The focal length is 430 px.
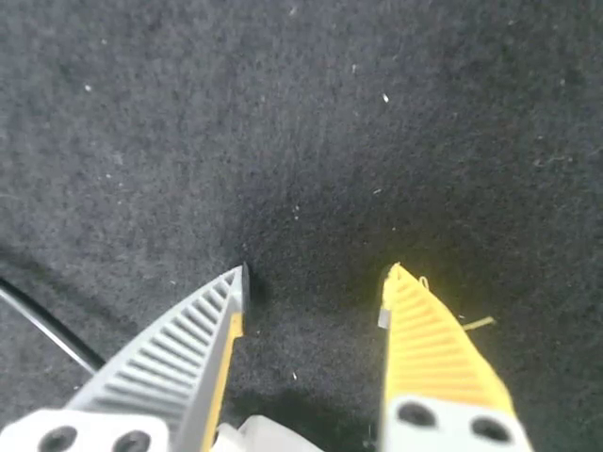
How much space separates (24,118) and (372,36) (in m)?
0.10

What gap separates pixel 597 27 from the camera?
0.362ft

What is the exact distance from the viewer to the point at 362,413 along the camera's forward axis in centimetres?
14.5

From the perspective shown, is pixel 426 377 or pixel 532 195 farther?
pixel 532 195

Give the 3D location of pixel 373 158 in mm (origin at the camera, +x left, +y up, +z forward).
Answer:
(-23, 17, 120)

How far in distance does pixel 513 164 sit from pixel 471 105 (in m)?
0.02

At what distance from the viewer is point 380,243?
0.13 meters

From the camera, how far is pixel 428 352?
0.09 m

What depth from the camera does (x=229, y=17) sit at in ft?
0.36

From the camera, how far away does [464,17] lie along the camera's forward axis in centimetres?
10.9

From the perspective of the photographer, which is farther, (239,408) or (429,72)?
(239,408)

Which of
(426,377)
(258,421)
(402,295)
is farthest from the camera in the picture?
(258,421)

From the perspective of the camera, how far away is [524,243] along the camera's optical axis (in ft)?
0.42

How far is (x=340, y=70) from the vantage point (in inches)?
4.44

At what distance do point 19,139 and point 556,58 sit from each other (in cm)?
14.5

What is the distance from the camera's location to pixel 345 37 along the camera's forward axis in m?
0.11

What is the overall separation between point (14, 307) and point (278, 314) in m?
0.08

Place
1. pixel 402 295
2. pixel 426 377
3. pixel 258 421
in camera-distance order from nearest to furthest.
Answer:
pixel 426 377, pixel 402 295, pixel 258 421

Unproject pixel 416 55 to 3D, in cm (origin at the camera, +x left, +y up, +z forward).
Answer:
(-3.3, 4.3, 11.2)

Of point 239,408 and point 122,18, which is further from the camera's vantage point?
point 239,408

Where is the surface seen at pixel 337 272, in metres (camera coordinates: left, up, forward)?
(-0.014, -0.016, 0.130)

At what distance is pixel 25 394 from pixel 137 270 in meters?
0.06

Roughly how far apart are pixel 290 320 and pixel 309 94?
2.70 inches
